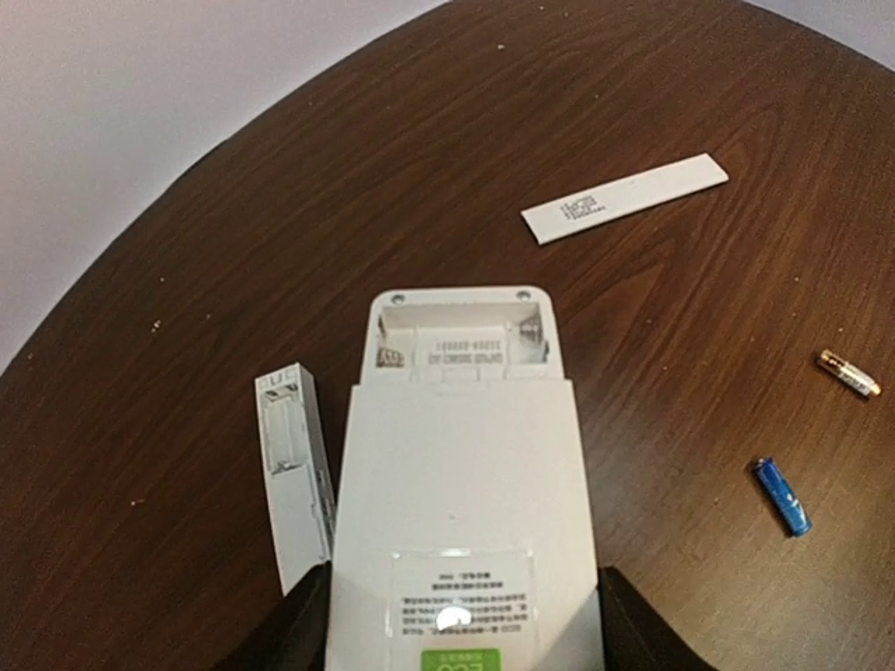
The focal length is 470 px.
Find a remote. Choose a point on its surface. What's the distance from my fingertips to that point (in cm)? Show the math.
Where the fingertips would meet: at (465, 593), depth ≈ 9.3 cm
Remote: at (462, 462), depth ≈ 10.0 cm
Ahead = object depth - fingertip depth = 10.0 - 9.3 = 0.7 cm
Right of the fingertips ≈ -0.1 cm
Down from the fingertips ≈ -2.9 cm
Distance = √(ahead² + right² + down²) = √(0.7² + (-0.1)² + (-2.9)²) = 3.0 cm
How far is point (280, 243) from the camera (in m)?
0.329
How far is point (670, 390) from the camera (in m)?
0.226
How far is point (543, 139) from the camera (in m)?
0.329
